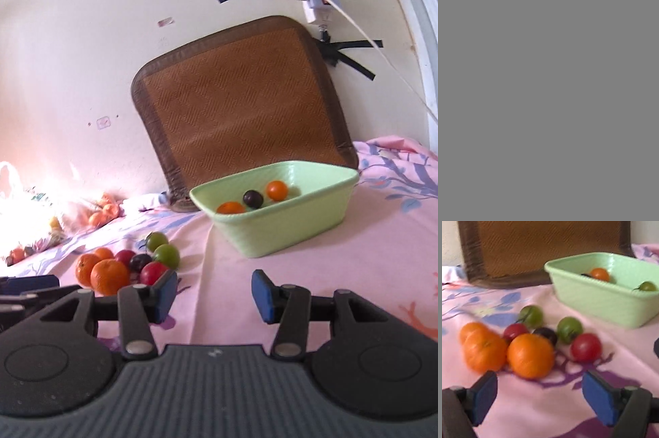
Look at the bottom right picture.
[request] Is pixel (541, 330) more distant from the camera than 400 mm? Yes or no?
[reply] no
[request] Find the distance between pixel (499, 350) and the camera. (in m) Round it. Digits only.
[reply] 0.21
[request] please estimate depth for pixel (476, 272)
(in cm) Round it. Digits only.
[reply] 45
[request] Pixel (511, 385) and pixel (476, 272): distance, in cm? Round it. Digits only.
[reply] 31
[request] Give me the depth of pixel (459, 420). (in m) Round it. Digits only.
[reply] 0.08
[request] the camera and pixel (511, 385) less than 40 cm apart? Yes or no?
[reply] yes
